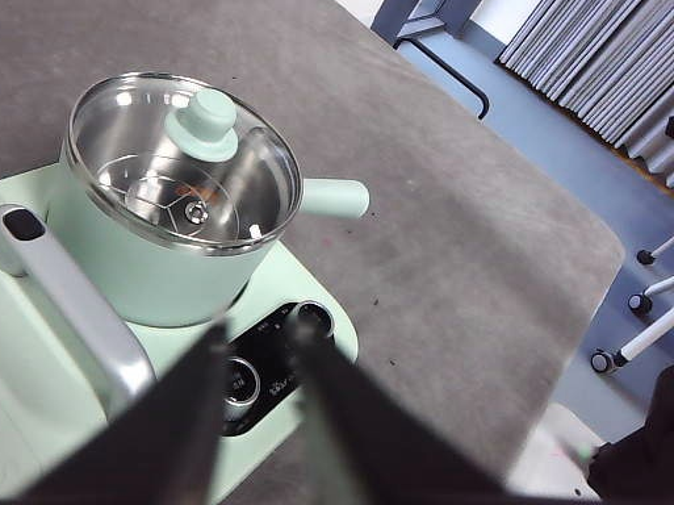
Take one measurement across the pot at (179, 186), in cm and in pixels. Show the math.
Physical size ~ 16.1 cm
Edge pixels: (117, 77), (252, 272)
Apparent size = sqrt((252 - 117)**2 + (272 - 77)**2) = 237 px
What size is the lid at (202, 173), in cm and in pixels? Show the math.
Physical size ~ 15.2 cm
Edge pixels: (73, 109), (289, 217)
Apparent size = sqrt((289 - 73)**2 + (217 - 109)**2) = 241 px
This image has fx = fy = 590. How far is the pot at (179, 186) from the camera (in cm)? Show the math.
Distance = focal length * physical size / apparent size = 590 * 16.1 / 237 = 40.1 cm
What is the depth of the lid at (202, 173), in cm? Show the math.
Distance = focal length * physical size / apparent size = 590 * 15.2 / 241 = 37.2 cm
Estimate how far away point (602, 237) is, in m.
0.843
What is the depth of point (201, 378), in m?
0.093
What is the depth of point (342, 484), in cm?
8.2
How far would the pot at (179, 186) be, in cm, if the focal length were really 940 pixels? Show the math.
Distance = focal length * physical size / apparent size = 940 * 16.1 / 237 = 63.9 cm
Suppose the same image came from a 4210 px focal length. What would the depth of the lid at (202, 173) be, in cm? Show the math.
Distance = focal length * physical size / apparent size = 4210 * 15.2 / 241 = 265.5 cm
